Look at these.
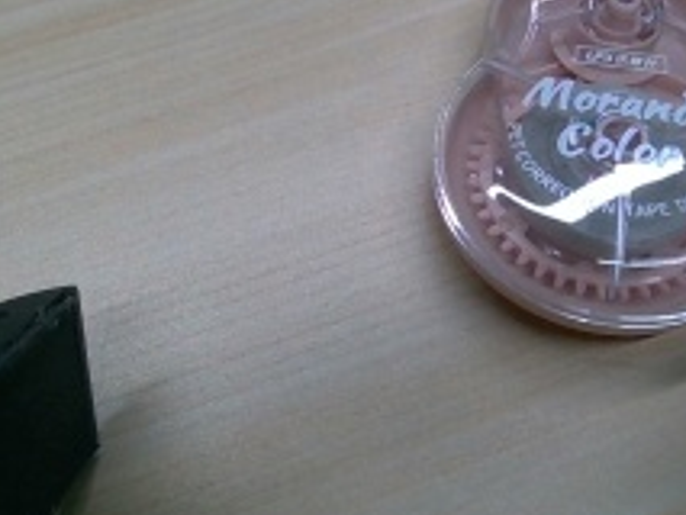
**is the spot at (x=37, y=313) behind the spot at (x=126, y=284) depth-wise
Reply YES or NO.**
NO.

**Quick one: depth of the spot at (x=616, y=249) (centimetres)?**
About 9.7 centimeters.

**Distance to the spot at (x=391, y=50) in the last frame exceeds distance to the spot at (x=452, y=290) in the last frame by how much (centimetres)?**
About 2.4 centimeters.

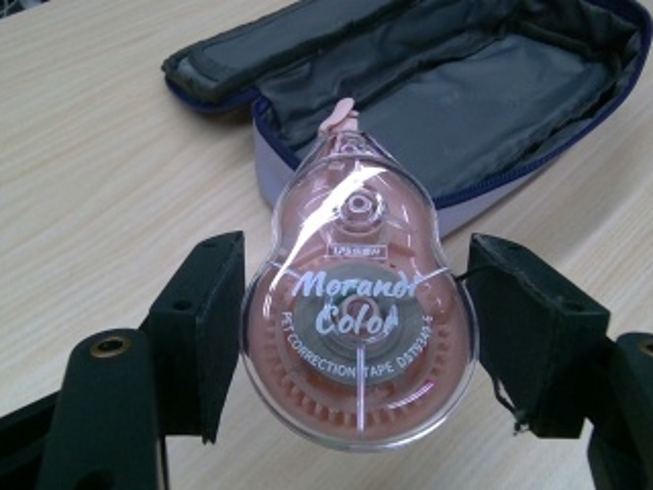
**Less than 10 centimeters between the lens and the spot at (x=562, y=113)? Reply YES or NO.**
NO.

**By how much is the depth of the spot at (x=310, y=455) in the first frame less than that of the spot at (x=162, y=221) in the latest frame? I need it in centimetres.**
13.2 centimeters.

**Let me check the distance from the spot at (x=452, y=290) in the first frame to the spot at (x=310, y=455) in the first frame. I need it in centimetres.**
About 3.2 centimeters.

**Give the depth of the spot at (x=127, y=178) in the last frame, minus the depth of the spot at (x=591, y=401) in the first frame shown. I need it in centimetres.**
14.9 centimeters.

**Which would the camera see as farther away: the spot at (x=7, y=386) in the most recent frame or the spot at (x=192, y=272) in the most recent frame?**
The spot at (x=7, y=386) in the most recent frame.

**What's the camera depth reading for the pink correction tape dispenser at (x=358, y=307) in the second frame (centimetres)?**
About 7.9 centimeters.

